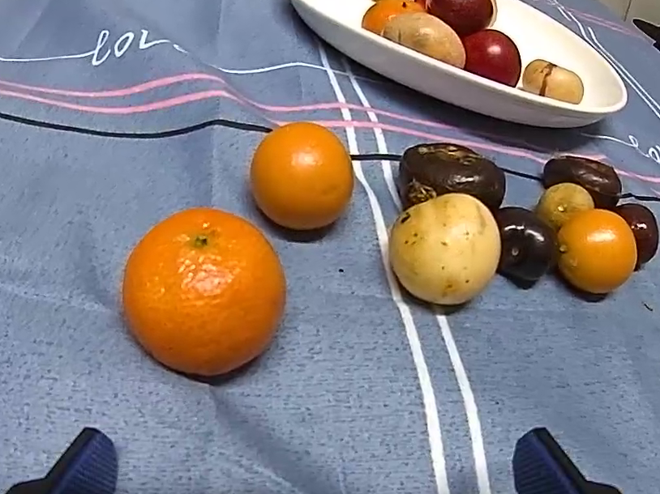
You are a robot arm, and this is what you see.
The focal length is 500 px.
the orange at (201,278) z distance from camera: 12 cm.
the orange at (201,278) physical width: 4 cm.
